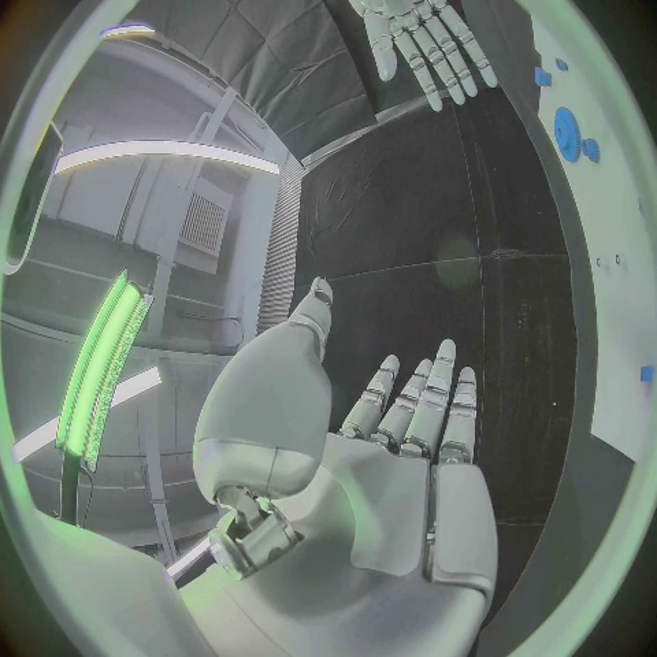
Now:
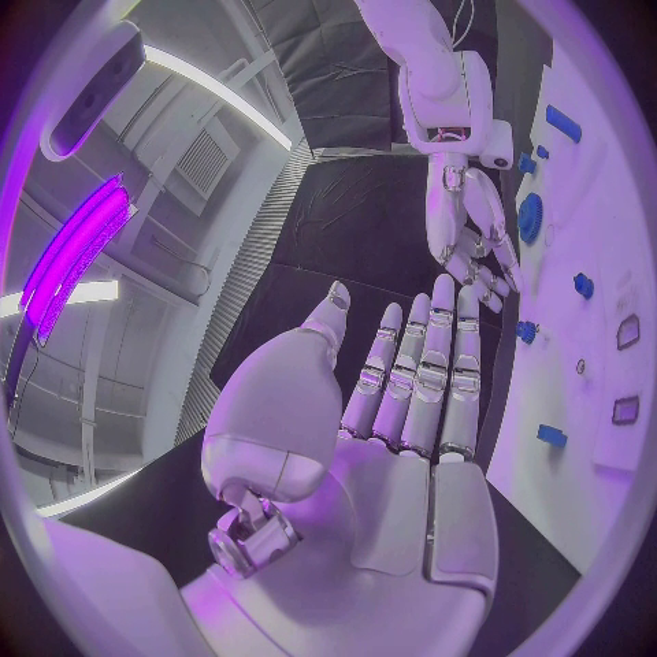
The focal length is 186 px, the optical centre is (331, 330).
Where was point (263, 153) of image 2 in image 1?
[255, 189]
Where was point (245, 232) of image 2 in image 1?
[263, 268]
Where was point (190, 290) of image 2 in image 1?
[227, 344]
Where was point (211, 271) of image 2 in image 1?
[241, 319]
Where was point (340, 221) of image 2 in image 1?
[351, 215]
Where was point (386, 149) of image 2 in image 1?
[372, 123]
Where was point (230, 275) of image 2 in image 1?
[261, 316]
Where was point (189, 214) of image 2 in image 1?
[205, 276]
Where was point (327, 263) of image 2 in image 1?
[353, 263]
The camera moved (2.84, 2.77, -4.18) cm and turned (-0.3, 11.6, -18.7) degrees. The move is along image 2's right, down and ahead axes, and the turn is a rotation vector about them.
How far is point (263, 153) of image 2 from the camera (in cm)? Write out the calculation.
Same point in image 1: (255, 189)
Lens distortion: too large to triangulate
Estimated depth ≈ 175.6 cm
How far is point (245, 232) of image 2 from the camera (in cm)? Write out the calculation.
Same point in image 1: (263, 268)
Lens distortion: too large to triangulate
Estimated depth ≈ 148.9 cm
